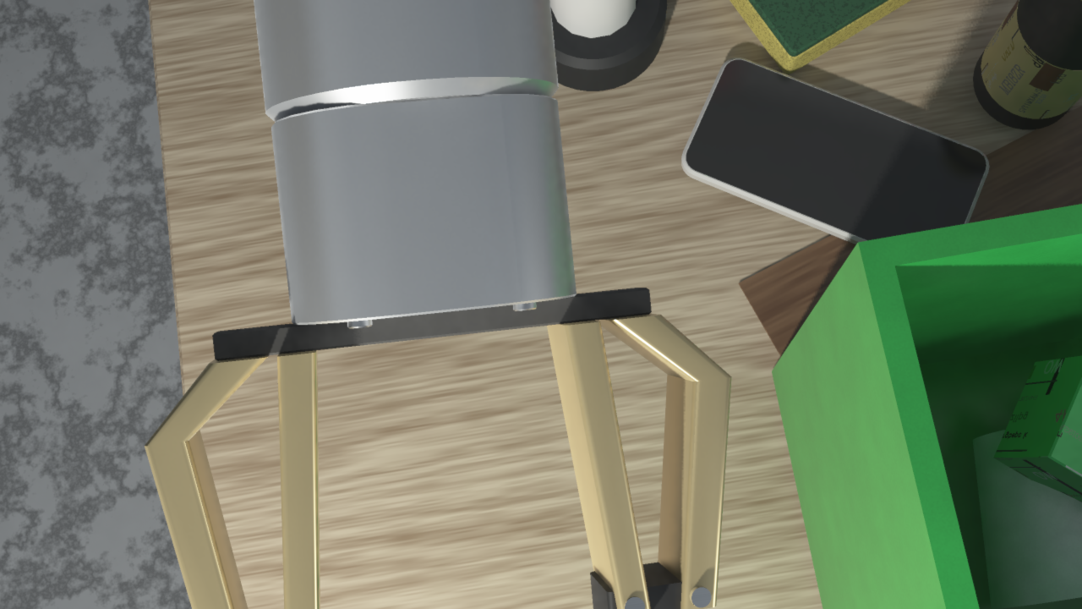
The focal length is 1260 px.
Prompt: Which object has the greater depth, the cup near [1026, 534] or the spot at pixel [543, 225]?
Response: The cup near [1026, 534].

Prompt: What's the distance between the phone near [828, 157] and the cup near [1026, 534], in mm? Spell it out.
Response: Two hundred thirteen millimetres.

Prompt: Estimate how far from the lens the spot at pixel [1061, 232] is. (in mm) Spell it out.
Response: Four hundred nineteen millimetres.

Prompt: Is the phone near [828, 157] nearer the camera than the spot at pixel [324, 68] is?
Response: No.

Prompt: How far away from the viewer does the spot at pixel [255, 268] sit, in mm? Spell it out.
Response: Six hundred sixty-two millimetres.

